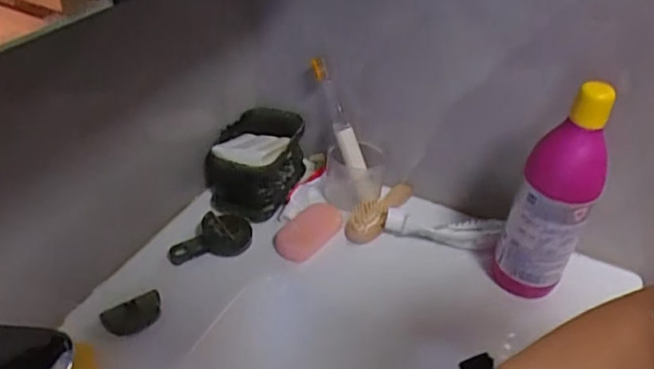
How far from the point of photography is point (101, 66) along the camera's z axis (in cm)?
68.1

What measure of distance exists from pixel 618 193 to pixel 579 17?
0.20m

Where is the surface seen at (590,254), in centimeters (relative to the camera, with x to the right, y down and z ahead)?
(31.1, 8.3, 67.4)

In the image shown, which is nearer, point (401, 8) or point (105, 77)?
point (401, 8)

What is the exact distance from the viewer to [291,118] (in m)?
0.76

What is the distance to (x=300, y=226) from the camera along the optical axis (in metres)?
0.66

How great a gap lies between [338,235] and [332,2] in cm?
25.9

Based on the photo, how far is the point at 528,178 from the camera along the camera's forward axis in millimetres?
537

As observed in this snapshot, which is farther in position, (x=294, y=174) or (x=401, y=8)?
(x=294, y=174)

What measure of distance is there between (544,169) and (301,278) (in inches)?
10.81

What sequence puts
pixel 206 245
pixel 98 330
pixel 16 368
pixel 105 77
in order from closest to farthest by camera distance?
pixel 16 368
pixel 98 330
pixel 206 245
pixel 105 77

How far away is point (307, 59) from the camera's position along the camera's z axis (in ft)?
2.21

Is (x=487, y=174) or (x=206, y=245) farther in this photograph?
(x=487, y=174)

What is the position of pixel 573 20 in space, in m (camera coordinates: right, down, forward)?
(0.252, -0.167, 0.582)

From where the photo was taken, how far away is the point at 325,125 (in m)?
0.77

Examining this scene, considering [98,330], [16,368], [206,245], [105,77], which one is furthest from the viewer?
[105,77]

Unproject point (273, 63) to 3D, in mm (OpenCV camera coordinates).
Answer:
(-64, -144, 682)

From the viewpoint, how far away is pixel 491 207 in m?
0.74

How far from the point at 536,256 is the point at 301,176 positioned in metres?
0.31

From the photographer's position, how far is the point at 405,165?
720mm

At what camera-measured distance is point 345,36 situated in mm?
644

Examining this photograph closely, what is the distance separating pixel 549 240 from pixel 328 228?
242 millimetres

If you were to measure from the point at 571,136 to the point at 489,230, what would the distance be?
0.576 feet
